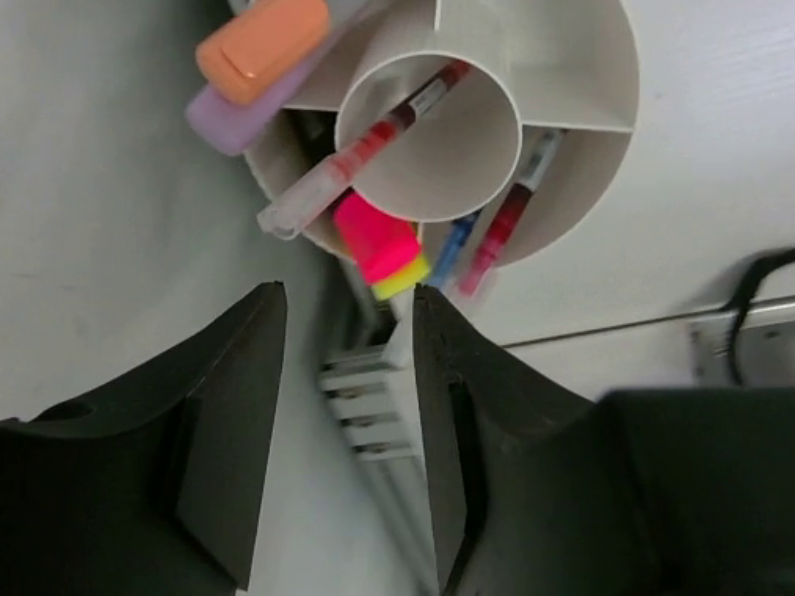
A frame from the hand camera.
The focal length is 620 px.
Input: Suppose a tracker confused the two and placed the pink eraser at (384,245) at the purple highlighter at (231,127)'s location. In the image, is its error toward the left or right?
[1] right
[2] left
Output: 2
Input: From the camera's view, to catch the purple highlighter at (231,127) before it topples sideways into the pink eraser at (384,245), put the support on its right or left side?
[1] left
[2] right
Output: 2
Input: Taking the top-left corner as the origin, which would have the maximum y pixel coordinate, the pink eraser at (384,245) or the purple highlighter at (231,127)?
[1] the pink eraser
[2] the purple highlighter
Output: 1
